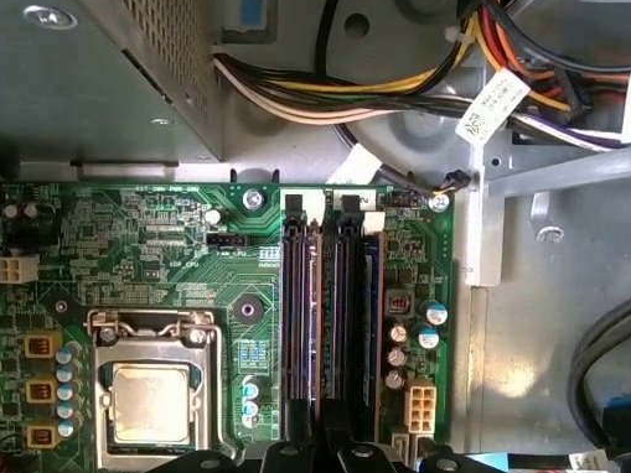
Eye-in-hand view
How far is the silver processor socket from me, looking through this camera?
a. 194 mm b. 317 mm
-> a
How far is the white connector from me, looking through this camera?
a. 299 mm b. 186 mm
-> b
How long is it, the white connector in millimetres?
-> 21 mm
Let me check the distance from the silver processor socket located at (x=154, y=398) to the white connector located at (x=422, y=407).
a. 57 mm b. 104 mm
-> b
